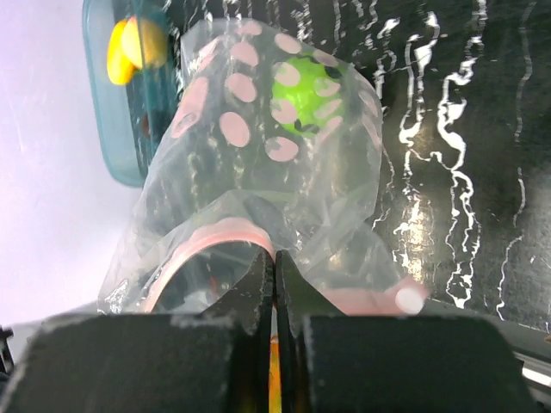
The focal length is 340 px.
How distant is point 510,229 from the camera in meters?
0.30

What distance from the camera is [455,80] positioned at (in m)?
0.31

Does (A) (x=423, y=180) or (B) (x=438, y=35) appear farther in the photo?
(A) (x=423, y=180)

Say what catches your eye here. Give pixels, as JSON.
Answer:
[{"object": "zip-top bag", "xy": [257, 163]}, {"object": "green ball", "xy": [306, 94]}]

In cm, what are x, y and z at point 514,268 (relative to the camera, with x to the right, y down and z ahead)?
(21.8, 5.4, 30.8)

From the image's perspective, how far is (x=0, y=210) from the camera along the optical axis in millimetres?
690

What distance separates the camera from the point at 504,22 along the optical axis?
0.27 meters

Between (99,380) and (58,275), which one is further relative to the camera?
(58,275)

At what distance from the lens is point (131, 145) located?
31.32 inches

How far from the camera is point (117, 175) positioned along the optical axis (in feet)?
2.33

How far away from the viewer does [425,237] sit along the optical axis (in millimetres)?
361

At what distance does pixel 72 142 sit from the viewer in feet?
2.51

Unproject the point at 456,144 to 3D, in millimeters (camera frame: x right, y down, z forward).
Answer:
(169, -62, 319)

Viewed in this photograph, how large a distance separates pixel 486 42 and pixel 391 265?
0.24m

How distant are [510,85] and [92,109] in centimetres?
82.0

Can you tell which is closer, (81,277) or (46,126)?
(46,126)

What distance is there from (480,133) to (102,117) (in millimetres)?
762

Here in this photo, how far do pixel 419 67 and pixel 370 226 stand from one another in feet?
0.59
